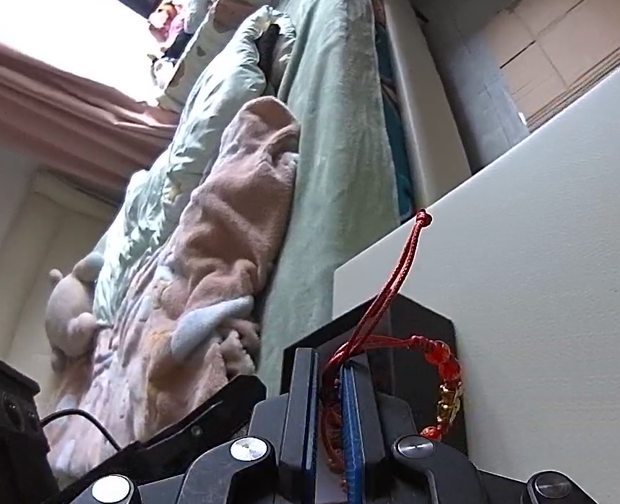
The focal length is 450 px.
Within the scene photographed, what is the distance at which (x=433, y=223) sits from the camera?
32.0cm

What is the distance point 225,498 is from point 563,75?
1031 millimetres

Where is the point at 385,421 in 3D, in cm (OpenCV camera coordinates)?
(1.6, 3.7, 9.1)

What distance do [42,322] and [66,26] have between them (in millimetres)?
1577

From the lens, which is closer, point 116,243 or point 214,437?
point 214,437

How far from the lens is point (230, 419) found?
18.3 cm

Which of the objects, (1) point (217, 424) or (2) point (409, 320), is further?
(2) point (409, 320)

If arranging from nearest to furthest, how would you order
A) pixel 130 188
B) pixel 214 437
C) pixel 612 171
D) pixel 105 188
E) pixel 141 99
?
pixel 214 437
pixel 612 171
pixel 130 188
pixel 141 99
pixel 105 188

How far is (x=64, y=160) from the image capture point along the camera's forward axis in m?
2.085

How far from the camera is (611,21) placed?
0.716 meters

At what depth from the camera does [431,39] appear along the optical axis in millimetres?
1355

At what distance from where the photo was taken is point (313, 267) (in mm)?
451

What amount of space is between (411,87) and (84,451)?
116.4 centimetres

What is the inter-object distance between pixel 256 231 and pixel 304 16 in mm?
706

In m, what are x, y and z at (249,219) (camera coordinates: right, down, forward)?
(-0.075, -0.040, 0.553)

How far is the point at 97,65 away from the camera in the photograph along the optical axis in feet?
6.453

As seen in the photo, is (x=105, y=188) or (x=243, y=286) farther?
(x=105, y=188)

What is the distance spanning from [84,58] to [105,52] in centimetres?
14.5

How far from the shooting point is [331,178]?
52.3cm

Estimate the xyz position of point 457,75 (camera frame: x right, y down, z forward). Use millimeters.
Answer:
(418, -505, 1155)

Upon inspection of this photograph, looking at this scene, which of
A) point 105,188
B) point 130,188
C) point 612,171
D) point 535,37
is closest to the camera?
point 612,171

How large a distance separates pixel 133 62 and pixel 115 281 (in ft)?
4.660

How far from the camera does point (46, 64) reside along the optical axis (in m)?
1.696
